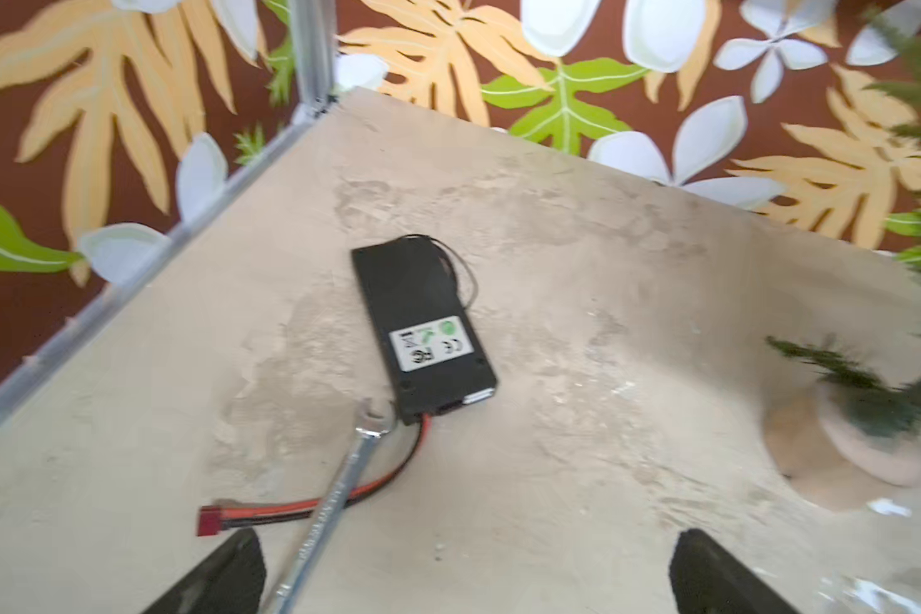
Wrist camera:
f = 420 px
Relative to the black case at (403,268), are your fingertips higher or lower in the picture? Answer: lower
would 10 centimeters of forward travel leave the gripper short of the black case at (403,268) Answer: yes
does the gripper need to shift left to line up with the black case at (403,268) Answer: yes
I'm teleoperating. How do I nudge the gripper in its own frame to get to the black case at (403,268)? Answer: left 5.1 centimeters, down 2.7 centimeters and forward 24.5 centimeters
